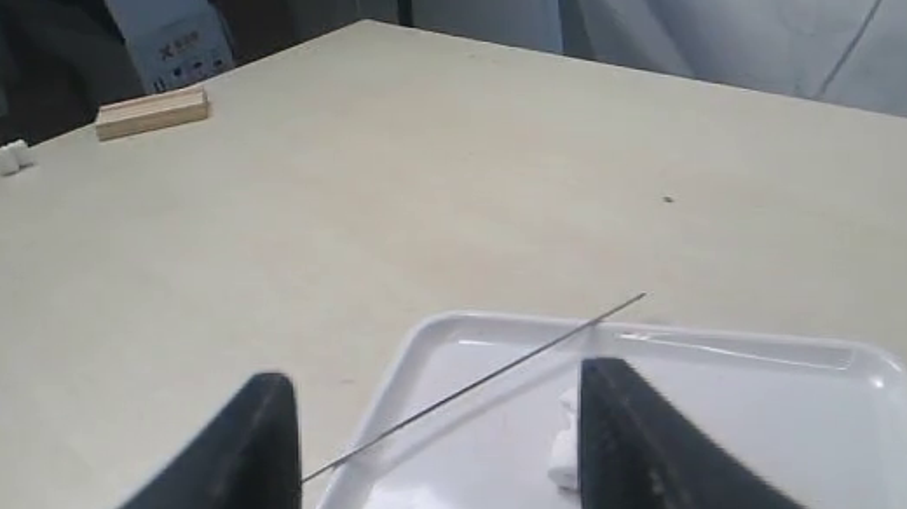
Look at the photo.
Query: How far in the gripper's pointing direction does the skewer at <501, 370> lie beyond the fingertips, in centimeters? A rough figure will do. Reply in plain English.
Result: 31 centimeters more.
Query: The tray at <829, 443> relative to the end effector axis, up/down, as seen from the wrist camera, in centimeters? A rough figure will do. Reply in plain English.
Result: Target offset 17 centimeters down.
Query: Distance from the jaw tips to the tray at <829, 443> along the approach axis, in centimeters? A rough figure will do. Reply in plain English.
Result: 23 centimeters in the pointing direction.
Query: In this wrist-cam shot, is the tray at <829, 443> right of the fingers?
Result: Yes
Query: Lateral shift needed to align the end effector with the skewer at <501, 370>, in centimeters? A rough figure will do. Reply in plain English.
Result: It's 4 centimeters to the right.
